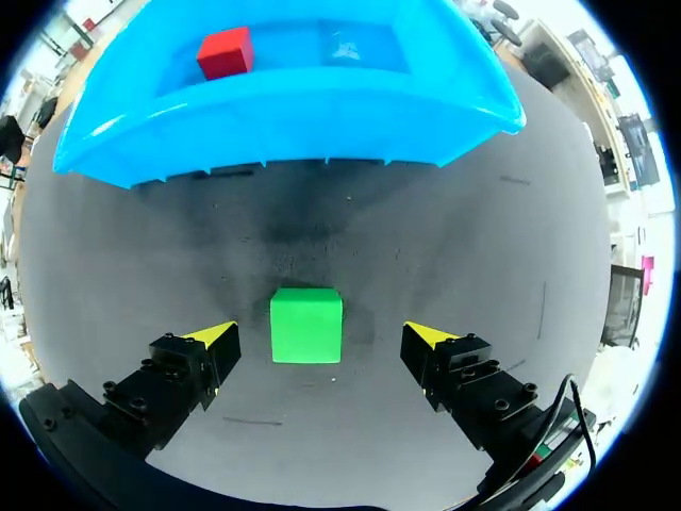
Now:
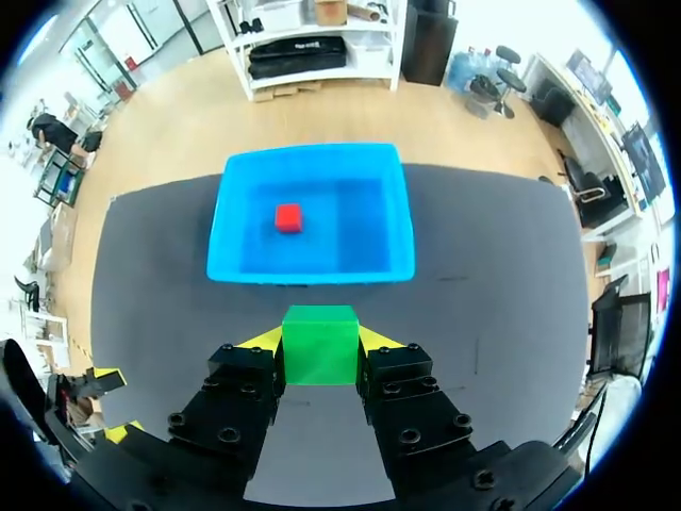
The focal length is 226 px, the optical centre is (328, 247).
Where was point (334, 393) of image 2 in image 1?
[323, 404]
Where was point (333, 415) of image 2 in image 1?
[324, 438]
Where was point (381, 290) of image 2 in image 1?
[413, 179]
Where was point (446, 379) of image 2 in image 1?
[507, 352]
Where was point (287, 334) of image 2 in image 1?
moved
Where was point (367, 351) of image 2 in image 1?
on the gripper
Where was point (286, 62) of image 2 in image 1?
out of view
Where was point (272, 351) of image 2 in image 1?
on the gripper
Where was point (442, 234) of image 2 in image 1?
hidden
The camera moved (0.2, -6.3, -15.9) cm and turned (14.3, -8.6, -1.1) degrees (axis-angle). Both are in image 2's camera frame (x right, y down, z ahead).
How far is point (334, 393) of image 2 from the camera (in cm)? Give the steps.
Match in image 1: (323, 404)
Lens distortion: too large to triangulate
Estimated depth ≈ 24.8 cm
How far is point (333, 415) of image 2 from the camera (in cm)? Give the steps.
Match in image 1: (324, 438)
Lens distortion: too large to triangulate
Estimated depth ≈ 23.8 cm
